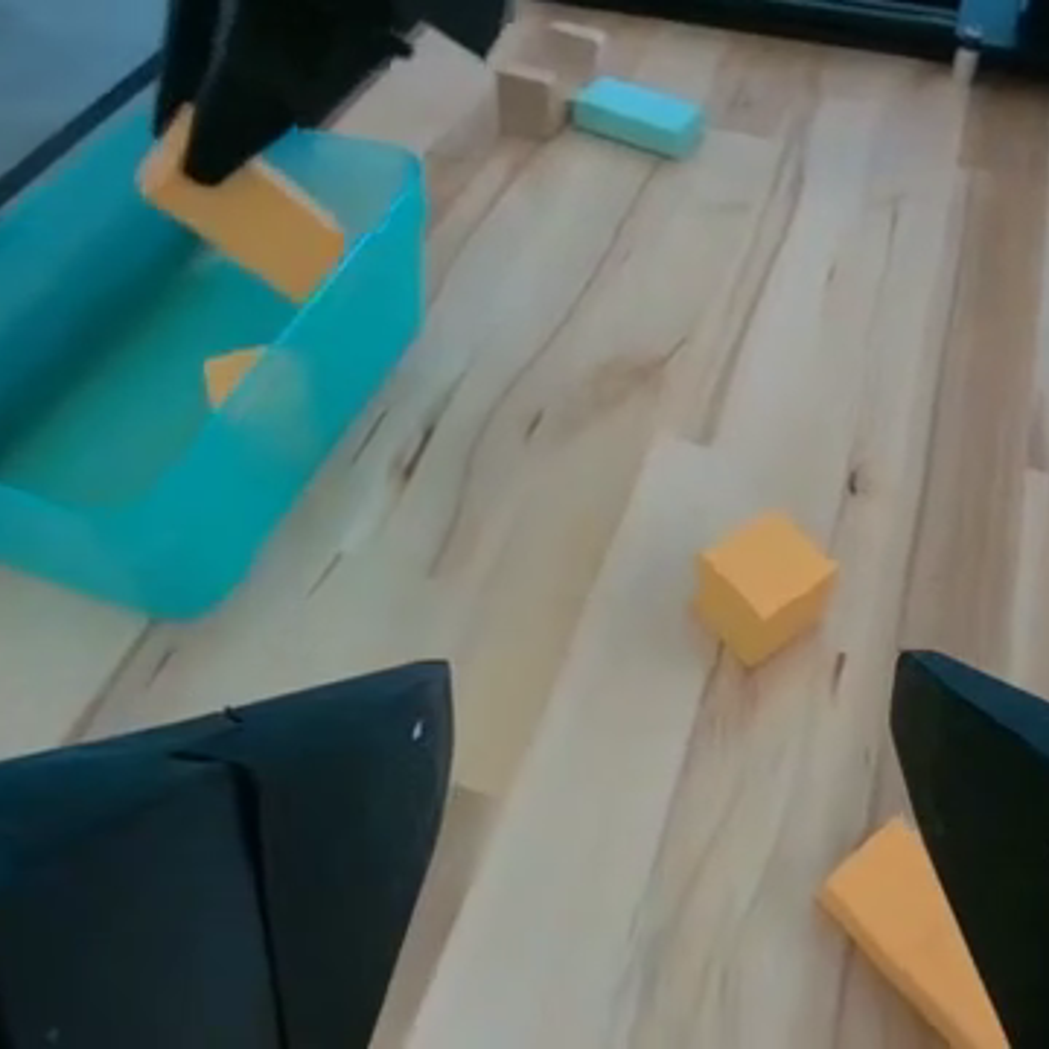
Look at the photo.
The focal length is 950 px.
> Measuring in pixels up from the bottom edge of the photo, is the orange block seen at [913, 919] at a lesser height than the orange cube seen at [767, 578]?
Yes.
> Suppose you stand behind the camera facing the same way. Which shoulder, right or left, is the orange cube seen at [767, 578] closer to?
Right.
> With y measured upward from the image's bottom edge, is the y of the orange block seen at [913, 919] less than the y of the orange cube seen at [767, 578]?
Yes.
